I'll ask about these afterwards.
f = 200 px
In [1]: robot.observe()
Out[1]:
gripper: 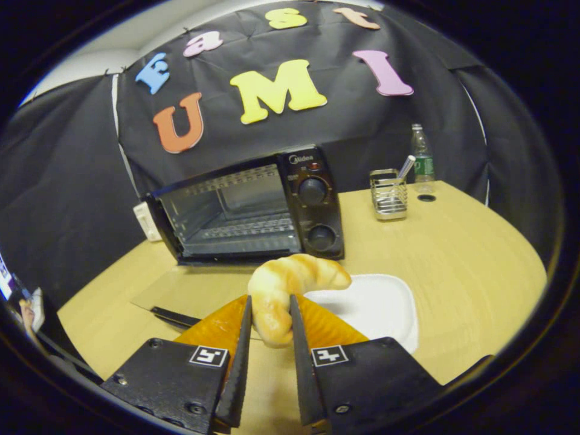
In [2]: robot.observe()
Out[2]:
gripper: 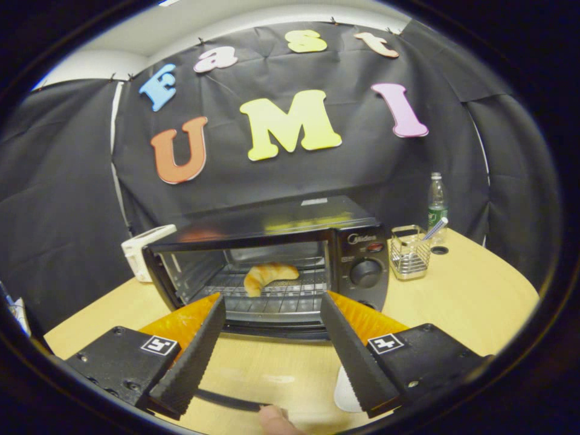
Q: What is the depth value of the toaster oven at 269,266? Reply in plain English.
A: 37.2 cm.
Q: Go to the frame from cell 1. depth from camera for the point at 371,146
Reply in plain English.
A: The camera is 64.5 cm from the point at 371,146.
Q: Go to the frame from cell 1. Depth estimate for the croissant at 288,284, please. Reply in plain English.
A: 13.6 cm, roughly.
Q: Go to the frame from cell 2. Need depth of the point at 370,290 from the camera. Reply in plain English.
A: Around 20.7 cm.
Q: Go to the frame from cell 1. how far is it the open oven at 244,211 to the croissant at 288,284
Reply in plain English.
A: My estimate is 39.6 cm.
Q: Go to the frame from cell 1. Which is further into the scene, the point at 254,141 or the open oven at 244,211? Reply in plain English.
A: The point at 254,141 is more distant.
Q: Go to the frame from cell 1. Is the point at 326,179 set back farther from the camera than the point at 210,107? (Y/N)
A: N
